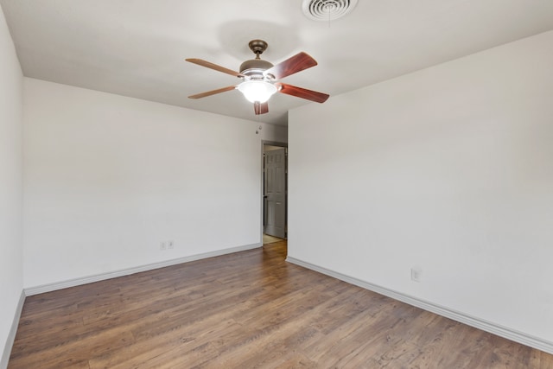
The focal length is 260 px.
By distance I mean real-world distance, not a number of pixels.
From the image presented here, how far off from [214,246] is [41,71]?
10.3ft

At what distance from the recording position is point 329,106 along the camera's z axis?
3512 mm

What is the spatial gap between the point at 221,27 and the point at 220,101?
1814 mm

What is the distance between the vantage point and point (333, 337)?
214cm

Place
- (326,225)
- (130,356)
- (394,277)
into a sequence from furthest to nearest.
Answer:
1. (326,225)
2. (394,277)
3. (130,356)

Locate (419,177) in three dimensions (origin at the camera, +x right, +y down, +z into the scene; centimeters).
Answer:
(148, -7, 265)

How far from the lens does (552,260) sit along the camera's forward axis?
195 centimetres

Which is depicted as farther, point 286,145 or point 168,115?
point 286,145

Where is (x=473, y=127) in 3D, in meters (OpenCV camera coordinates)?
(1.76, -0.51, 2.30)

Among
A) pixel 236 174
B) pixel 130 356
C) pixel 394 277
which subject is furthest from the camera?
pixel 236 174

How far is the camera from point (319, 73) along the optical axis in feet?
8.68

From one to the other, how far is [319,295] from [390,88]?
2462 millimetres

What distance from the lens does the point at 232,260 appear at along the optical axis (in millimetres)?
4129

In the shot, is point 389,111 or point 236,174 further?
point 236,174

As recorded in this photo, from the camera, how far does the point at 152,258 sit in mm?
3719

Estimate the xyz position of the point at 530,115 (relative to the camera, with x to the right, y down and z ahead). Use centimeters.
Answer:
(202, -55, 204)

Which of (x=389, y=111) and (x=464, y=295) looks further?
(x=389, y=111)

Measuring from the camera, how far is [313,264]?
3.74 m

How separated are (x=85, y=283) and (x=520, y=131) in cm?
476

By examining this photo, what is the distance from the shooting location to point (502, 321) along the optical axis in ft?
7.09

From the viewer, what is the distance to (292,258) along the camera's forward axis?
4062mm

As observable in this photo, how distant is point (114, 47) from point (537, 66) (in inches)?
135

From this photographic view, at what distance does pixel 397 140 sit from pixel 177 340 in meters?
2.86
